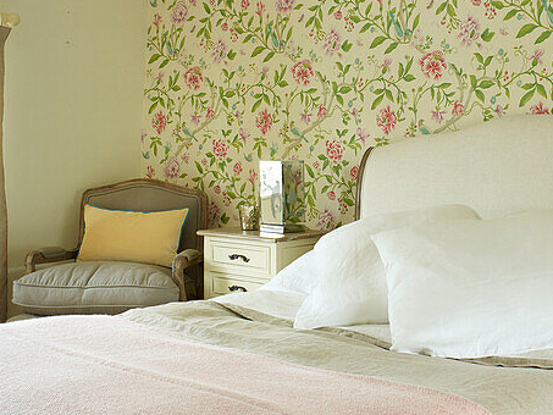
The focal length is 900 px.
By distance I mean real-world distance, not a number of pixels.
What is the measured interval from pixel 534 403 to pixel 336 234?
1195 millimetres

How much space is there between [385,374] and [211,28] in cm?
303

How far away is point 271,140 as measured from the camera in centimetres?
460

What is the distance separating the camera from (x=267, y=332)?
9.02 feet

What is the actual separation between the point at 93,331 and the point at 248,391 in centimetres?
81

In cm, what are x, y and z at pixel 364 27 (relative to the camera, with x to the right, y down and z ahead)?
(41, -84, 416)

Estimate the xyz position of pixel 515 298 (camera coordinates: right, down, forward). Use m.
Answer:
(0.67, 0.25, 2.49)

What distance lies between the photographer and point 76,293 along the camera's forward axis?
163 inches

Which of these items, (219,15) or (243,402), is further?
(219,15)

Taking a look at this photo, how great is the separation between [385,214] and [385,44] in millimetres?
1120

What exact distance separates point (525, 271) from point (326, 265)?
0.70m

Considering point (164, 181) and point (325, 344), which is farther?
point (164, 181)

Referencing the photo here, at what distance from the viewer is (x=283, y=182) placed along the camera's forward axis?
4267 millimetres

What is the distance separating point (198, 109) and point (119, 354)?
106 inches

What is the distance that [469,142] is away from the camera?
3.60 m

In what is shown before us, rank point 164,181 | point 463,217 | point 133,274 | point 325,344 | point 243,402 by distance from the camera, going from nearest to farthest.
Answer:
point 243,402
point 325,344
point 463,217
point 133,274
point 164,181

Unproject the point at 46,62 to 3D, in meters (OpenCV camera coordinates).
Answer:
(-1.19, -0.75, 4.73)

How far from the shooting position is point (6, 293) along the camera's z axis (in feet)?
14.7

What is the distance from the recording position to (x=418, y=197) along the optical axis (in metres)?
3.73

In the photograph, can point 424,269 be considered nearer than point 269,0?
Yes

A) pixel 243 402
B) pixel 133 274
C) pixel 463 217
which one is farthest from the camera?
pixel 133 274

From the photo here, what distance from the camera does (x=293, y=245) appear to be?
13.6 feet

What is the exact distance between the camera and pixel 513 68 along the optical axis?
362 centimetres
